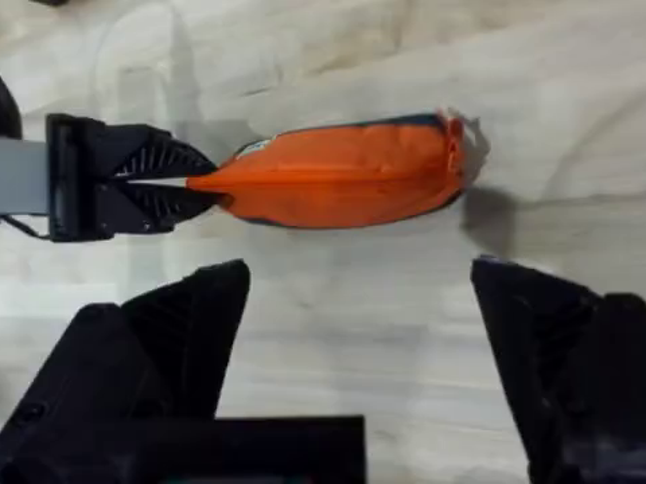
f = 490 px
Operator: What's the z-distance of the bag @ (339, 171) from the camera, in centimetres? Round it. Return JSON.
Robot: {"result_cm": 34}
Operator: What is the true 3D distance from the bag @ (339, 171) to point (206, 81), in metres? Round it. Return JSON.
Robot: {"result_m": 0.24}
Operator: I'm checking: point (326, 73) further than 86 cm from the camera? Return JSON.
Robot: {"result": false}
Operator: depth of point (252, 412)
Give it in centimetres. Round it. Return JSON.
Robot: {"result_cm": 54}
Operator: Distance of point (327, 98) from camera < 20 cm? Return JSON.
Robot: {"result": false}
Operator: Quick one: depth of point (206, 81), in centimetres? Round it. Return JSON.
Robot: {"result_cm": 50}
